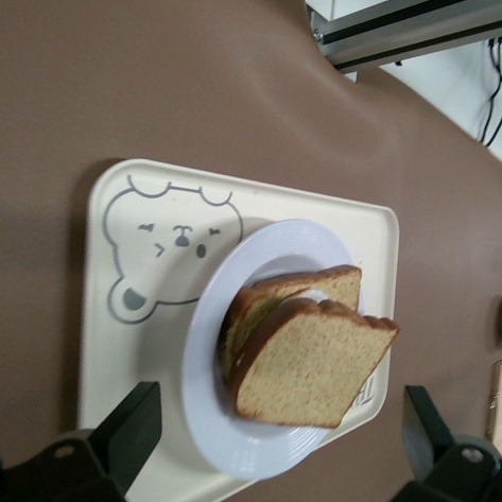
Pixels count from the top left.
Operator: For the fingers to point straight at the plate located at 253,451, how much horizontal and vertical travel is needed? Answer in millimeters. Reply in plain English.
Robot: It needs 37 mm to the left and 120 mm down.
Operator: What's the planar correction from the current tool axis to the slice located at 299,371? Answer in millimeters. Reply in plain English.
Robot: Aligning the claw with the slice located at 299,371 in the gripper's own frame takes 3 mm to the right and 46 mm down.
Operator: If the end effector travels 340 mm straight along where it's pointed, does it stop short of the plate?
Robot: no
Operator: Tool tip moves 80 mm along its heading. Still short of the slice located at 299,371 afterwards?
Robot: yes
